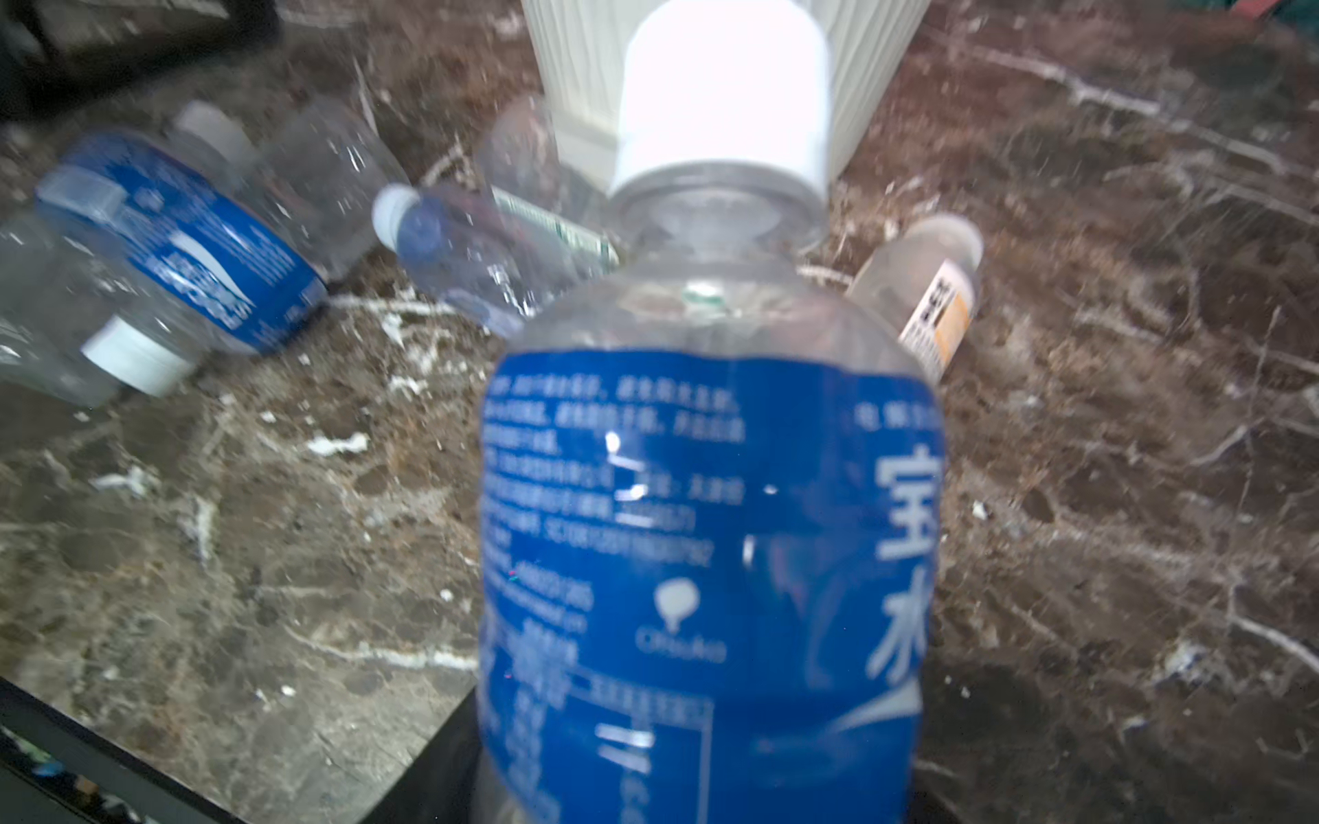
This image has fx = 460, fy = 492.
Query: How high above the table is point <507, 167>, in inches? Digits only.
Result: 2.1
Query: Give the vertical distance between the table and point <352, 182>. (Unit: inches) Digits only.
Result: 1.9
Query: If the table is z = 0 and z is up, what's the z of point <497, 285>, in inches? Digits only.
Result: 1.8
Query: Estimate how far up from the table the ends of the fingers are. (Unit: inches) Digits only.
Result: 4.7
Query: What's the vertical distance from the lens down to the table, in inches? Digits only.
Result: 8.9
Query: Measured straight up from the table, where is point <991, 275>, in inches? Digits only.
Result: 0.0
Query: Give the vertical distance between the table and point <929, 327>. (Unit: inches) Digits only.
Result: 2.2
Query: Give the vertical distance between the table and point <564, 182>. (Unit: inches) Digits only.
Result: 2.1
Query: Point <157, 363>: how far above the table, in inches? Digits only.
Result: 1.5
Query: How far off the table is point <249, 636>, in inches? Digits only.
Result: 0.0
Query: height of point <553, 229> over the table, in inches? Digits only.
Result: 1.8
